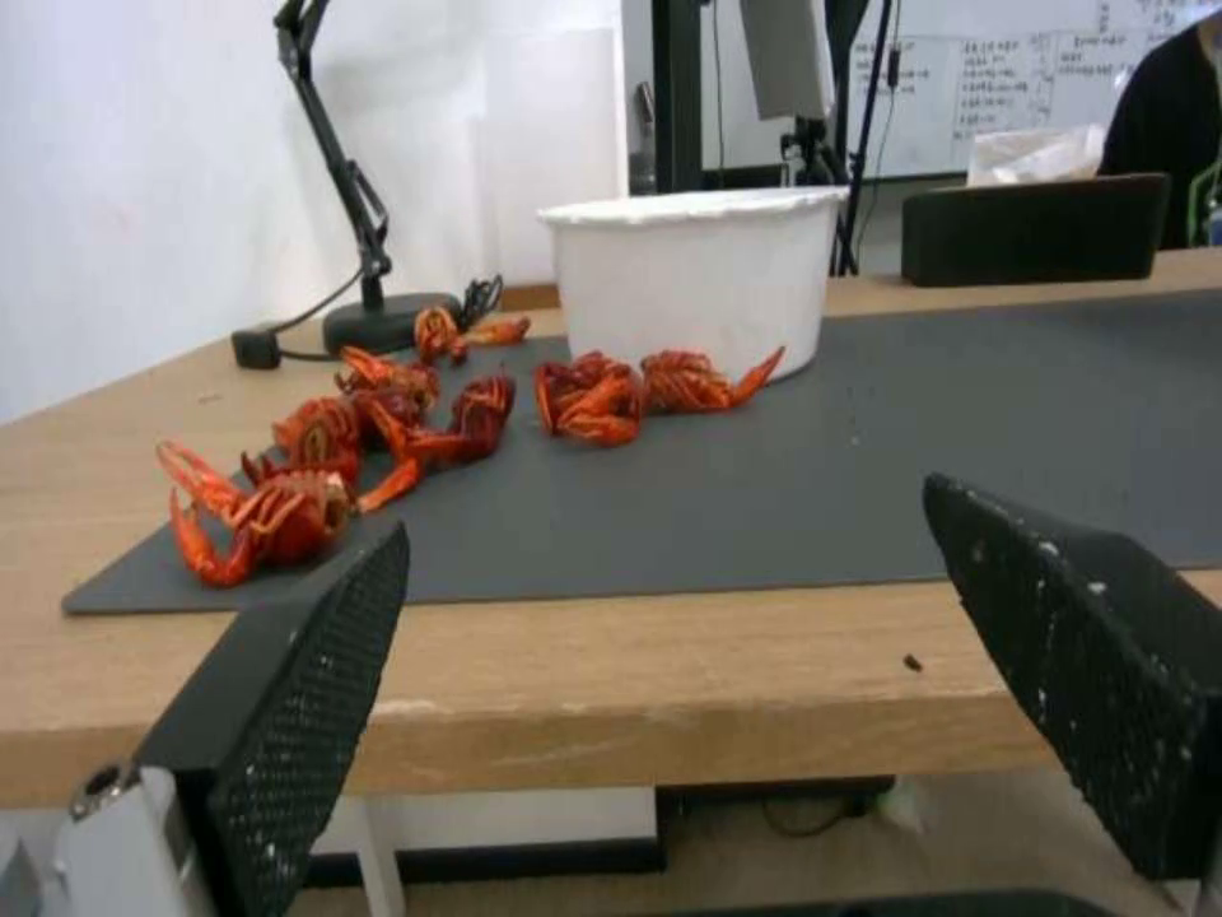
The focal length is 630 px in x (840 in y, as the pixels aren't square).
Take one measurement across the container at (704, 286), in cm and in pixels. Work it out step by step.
True size ≈ 18.0 cm
Edge pixels: (560, 295), (827, 279)
Apparent size = √((827 - 560)² + (295 - 279)²) = 267 px
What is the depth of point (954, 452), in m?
0.303
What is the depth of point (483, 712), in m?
0.182
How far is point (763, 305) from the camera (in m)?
0.387
